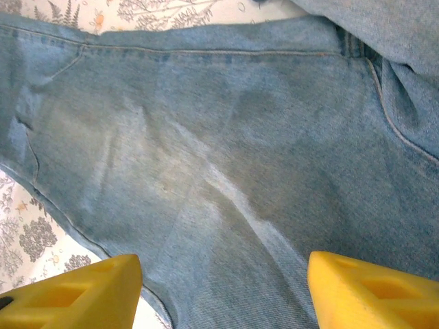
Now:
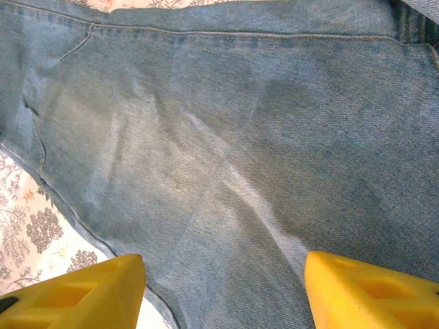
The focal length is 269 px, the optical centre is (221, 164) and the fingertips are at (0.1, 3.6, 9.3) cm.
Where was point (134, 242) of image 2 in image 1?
[127, 242]
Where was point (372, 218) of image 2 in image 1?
[331, 202]
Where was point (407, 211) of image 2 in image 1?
[360, 195]
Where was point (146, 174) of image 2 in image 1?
[136, 178]
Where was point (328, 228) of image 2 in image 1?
[295, 212]
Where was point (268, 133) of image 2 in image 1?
[242, 135]
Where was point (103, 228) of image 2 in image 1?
[97, 231]
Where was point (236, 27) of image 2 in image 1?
[212, 46]
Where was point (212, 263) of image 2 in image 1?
[198, 254]
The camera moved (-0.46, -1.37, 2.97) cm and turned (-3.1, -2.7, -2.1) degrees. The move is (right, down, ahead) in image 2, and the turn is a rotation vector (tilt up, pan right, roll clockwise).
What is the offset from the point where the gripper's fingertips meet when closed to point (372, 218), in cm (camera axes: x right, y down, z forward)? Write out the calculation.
Same point in image 1: (331, 202)
Lens distortion: small
Without the rotation = (331, 202) rotated by (3.1, 2.7, 2.1) degrees = (344, 192)
Shift in x = 344 − 372 = -28 px
Pixels from centre = 344 − 221 = 123 px
Depth = (focal length × move right − pixels from centre × move ahead) ÷ shift = (269 × (-0.46) − 123 × 2.97) ÷ (-28) = (-123.74 − 365.31) ÷ (-28) = -489.05 ÷ (-28) = 17.5 cm
Right of the camera ≈ 10.0 cm
Down from the camera ≈ 3.6 cm
Offset = (right, down, depth) − fingertips = (10.0, 3.6, 17.5) − (0.1, 3.6, 9.3) = (9.9, 0.0, 8.2) cm
Would the fingertips close on that exact spot? no
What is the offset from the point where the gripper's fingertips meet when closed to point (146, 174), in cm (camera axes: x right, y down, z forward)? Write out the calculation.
Same point in image 1: (136, 178)
Lens distortion: small
Without the rotation = (136, 178) rotated by (3.1, 2.7, 2.1) degrees = (150, 160)
Shift in y = 160 − 174 = -14 px
Pixels from centre = 160 − 164 = -4 px
Depth = (focal length × move down − pixels from centre × move ahead) ÷ shift = (269 × (-1.37) − (-4) × 2.97) ÷ (-14) = (-368.53 − (-11.88)) ÷ (-14) = -356.65 ÷ (-14) = 25.5 cm
Right of the camera = (x − centre x) × depth ÷ focal length = (146 − 221) × 25.5 ÷ 269 = -7.1 cm
Down from the camera = (y − centre y) × depth ÷ focal length = (174 − 164) × 25.5 ÷ 269 = 0.9 cm
Offset = (right, down, depth) − fingertips = (-7.1, 0.9, 25.5) − (0.1, 3.6, 9.3) = (-7.2, -2.7, 16.2) cm
Would the fingertips close on that exact spot? no
